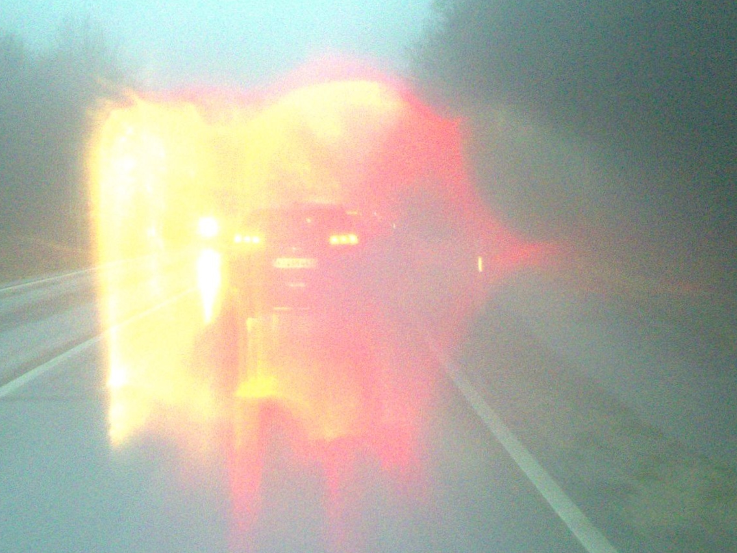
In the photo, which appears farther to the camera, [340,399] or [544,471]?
[340,399]

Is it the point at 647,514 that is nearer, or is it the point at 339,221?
the point at 647,514

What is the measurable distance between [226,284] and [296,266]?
0.80 m

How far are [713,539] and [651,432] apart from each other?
426 cm

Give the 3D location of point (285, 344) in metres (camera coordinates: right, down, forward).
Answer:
(-0.93, 0.76, 24.76)

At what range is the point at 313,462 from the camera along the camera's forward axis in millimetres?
24568

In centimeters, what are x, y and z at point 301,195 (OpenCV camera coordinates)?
(-75, -89, 2474)

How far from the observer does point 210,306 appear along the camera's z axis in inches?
969

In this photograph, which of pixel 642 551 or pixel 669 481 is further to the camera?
pixel 669 481

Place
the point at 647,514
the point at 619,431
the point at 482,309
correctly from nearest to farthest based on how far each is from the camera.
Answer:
the point at 647,514, the point at 619,431, the point at 482,309

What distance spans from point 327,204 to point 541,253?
18.4ft

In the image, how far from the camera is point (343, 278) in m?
24.6

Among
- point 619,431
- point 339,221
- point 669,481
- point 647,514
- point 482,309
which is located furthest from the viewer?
point 482,309

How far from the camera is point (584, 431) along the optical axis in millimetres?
15757

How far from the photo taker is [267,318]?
81.2 feet

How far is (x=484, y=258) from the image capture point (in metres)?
29.6

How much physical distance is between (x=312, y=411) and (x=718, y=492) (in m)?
12.9

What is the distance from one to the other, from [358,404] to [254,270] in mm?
1873

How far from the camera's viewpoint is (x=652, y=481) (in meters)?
12.6

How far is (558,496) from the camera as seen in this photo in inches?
465

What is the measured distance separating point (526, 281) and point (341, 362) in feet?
18.0

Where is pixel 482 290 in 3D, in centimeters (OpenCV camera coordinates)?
(152, 18, 2962)

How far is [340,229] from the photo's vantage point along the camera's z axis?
24609mm
